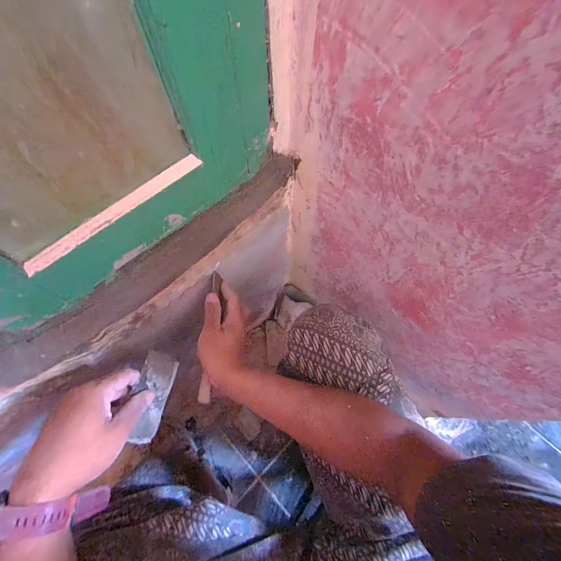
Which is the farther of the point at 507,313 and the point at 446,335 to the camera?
the point at 446,335

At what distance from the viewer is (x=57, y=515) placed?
0.25 meters

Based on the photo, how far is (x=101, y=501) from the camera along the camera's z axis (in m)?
0.29

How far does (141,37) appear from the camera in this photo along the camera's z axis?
206 mm

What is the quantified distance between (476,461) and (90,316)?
977 mm

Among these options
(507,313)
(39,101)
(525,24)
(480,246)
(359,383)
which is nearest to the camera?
(525,24)

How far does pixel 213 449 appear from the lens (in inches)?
30.67

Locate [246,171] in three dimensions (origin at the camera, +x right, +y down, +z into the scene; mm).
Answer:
(-45, -142, 376)

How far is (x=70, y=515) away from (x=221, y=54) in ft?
1.40

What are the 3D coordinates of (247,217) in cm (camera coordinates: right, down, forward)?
(-4.9, -9.5, 43.3)

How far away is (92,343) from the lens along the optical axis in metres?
0.35

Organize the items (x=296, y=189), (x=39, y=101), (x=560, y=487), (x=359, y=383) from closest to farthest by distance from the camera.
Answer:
(x=39, y=101) < (x=359, y=383) < (x=296, y=189) < (x=560, y=487)

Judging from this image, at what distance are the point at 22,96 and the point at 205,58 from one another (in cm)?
13.5

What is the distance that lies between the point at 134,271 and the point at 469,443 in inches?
36.29

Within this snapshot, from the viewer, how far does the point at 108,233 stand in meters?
0.29

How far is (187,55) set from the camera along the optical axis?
229 millimetres

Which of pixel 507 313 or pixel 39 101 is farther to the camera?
pixel 507 313

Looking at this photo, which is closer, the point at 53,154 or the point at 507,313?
the point at 53,154

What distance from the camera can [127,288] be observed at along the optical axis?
357mm

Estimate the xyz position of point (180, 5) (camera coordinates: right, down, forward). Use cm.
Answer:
(-7.0, -19.2, 20.2)

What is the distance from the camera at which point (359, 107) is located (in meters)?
0.28

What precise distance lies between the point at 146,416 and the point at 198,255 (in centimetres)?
22.0

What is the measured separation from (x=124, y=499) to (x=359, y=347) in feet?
1.30
